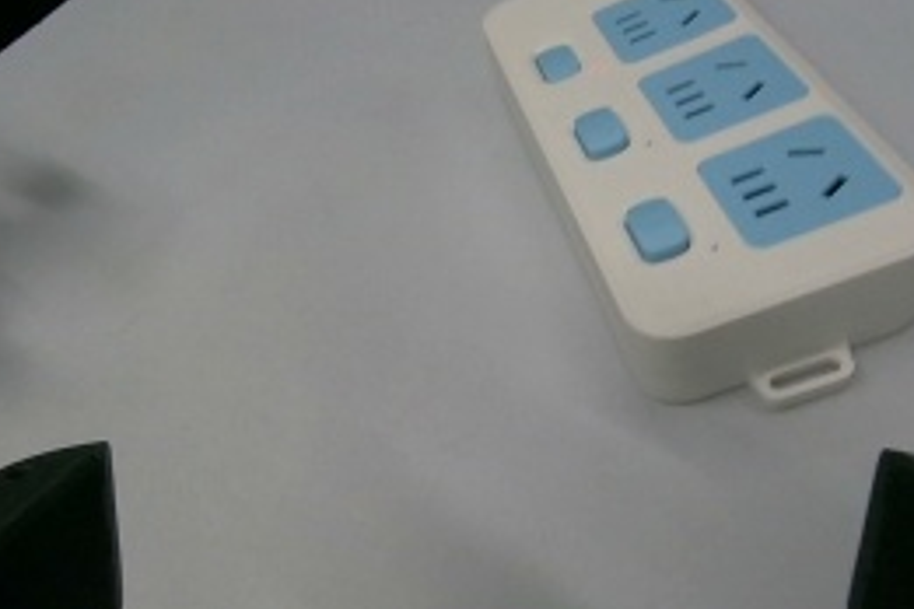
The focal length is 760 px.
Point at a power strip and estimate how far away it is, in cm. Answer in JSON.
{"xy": [754, 218], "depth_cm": 17.5}
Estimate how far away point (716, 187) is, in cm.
18.4
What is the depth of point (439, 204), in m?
0.26
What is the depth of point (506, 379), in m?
0.21
